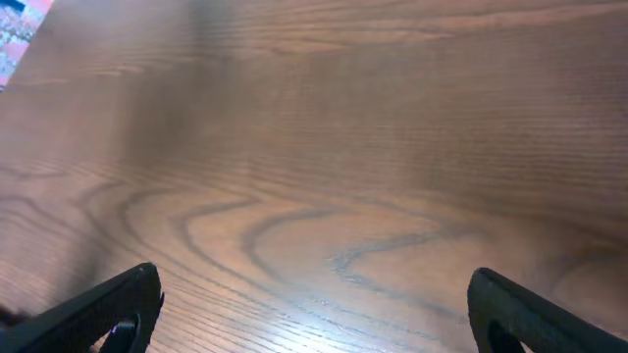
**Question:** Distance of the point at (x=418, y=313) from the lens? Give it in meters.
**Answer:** 0.228 m

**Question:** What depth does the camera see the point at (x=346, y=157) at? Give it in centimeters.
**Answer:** 29.5 cm

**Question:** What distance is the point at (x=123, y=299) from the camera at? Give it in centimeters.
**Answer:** 8.0 cm

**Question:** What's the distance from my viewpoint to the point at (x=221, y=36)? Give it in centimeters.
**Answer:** 44.2 cm

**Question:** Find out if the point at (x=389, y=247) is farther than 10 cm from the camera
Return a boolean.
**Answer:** True

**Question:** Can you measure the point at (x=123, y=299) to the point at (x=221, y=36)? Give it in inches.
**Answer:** 17.1 in

